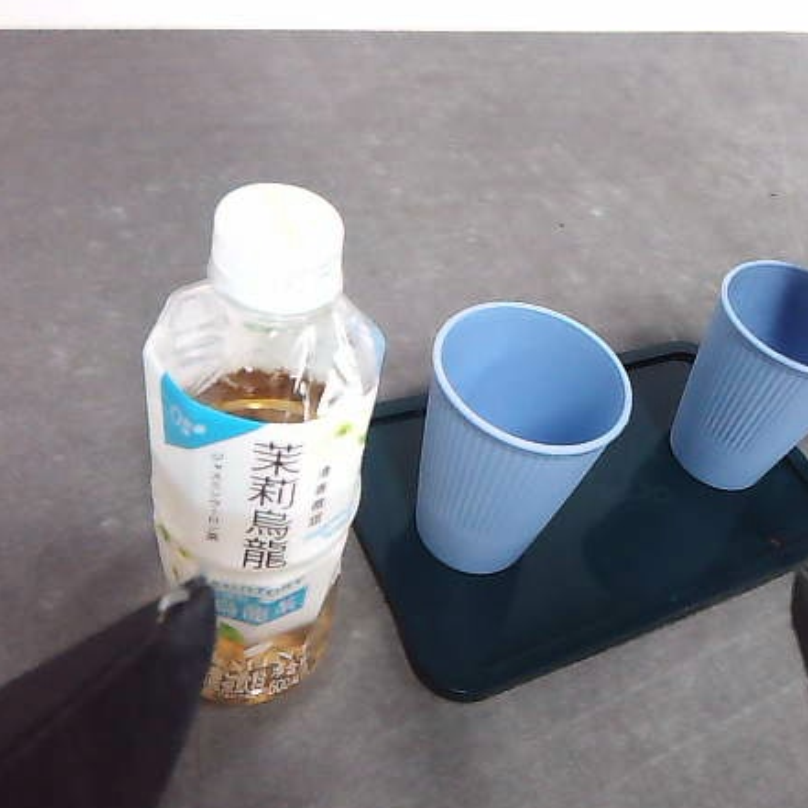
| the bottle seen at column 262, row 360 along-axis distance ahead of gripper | 9.5 cm |
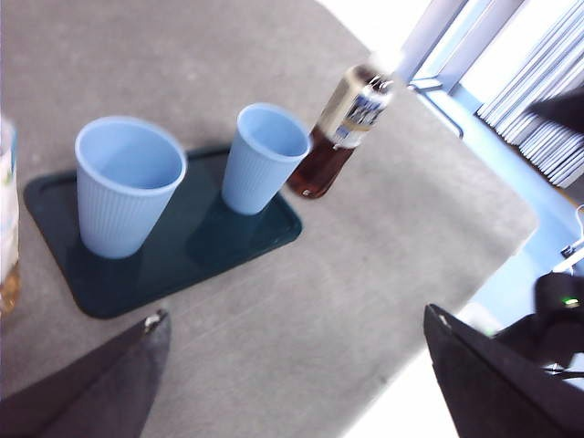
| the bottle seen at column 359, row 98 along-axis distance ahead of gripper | 37.6 cm |
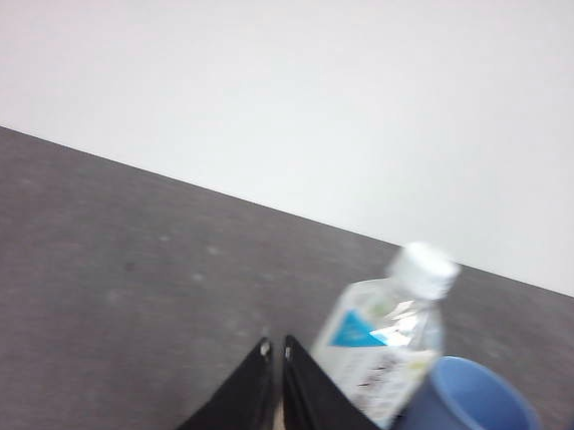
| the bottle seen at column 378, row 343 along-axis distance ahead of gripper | 10.3 cm |
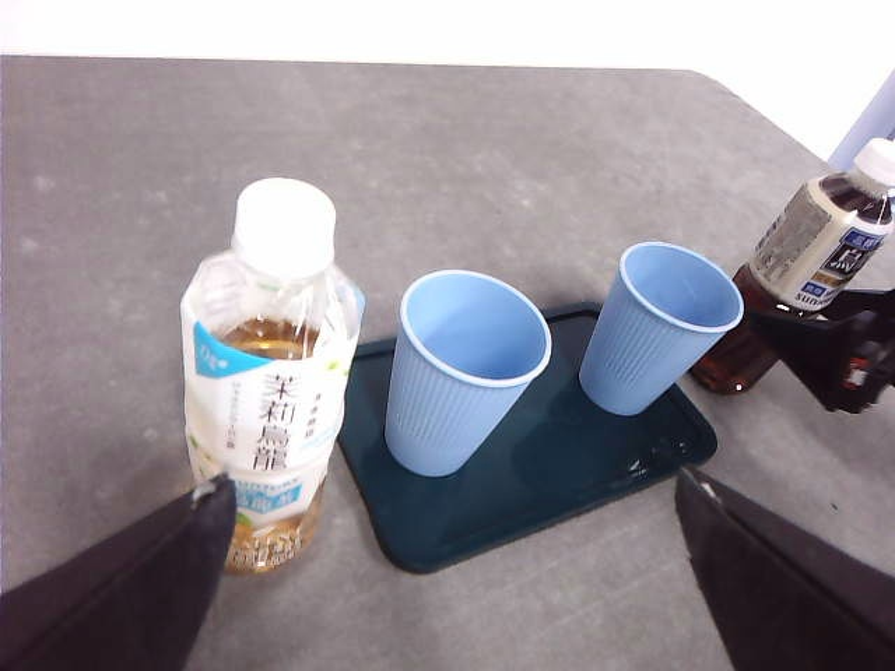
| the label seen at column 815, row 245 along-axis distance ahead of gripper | 31.1 cm |
